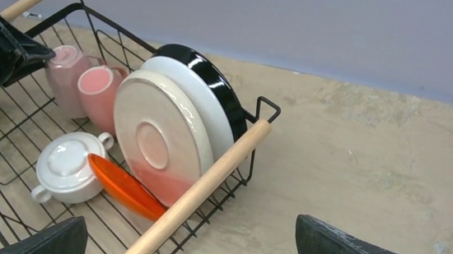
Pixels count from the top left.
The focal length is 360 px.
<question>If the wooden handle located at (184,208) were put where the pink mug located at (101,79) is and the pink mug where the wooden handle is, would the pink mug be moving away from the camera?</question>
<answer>no</answer>
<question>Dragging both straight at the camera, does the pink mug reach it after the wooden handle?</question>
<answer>yes</answer>
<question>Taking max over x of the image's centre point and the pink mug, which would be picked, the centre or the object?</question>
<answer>the centre</answer>
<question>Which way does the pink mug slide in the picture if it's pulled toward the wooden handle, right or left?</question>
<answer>right</answer>
